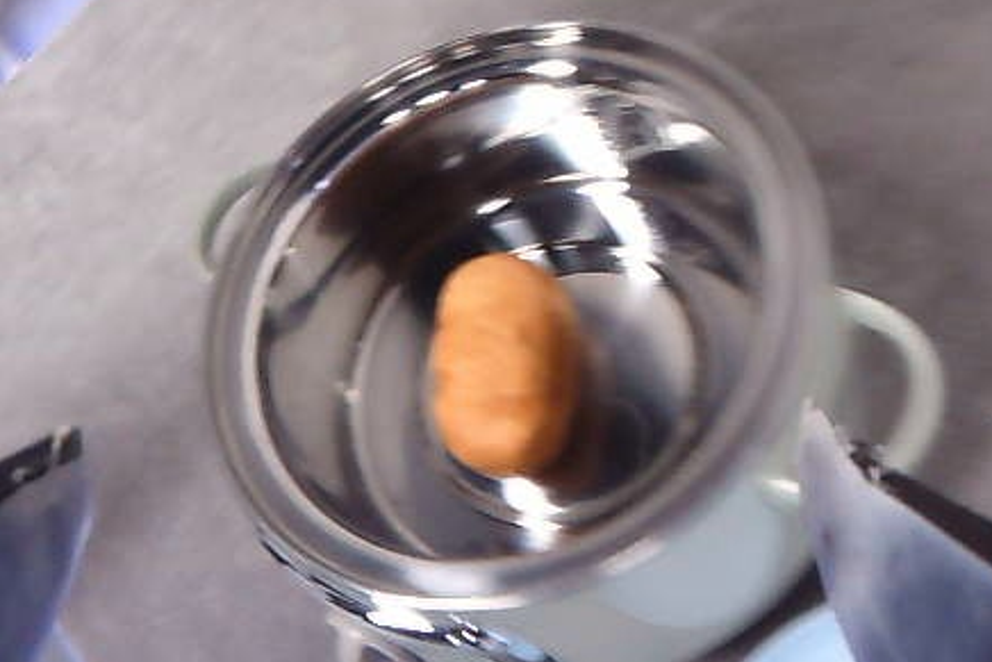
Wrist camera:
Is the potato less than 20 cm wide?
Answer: Yes.
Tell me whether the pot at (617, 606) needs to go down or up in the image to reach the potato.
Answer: Up.
